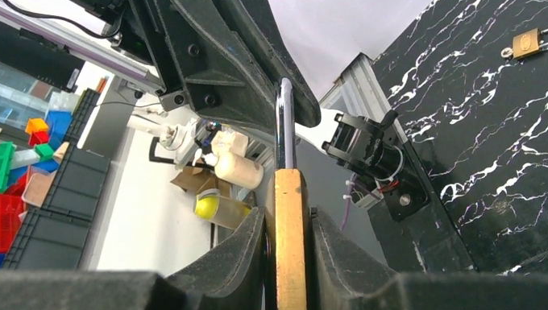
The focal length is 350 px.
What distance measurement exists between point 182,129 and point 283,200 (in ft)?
4.577

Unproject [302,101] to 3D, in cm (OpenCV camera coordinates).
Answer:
(1.4, -2.5, 16.6)

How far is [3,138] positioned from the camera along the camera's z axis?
260.8cm

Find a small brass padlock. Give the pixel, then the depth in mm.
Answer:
(533, 42), 459 mm

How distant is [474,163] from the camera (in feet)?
1.561

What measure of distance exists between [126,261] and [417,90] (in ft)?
7.030

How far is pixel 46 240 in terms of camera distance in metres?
2.003

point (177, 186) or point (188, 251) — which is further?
point (177, 186)

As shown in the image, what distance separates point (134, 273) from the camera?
0.038 meters

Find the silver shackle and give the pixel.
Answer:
[283, 124]

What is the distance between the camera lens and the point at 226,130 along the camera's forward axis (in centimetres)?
111.4

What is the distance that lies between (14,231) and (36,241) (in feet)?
0.459

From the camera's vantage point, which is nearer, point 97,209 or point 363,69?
point 363,69

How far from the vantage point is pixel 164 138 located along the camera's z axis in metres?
1.425

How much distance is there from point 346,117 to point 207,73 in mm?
336

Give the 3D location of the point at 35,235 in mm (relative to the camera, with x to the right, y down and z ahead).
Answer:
(-1326, 451, 1991)

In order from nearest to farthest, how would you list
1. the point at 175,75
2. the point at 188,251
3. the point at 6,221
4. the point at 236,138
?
the point at 175,75
the point at 236,138
the point at 6,221
the point at 188,251

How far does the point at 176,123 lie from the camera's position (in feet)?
4.866

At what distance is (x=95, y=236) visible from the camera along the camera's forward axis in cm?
220.1
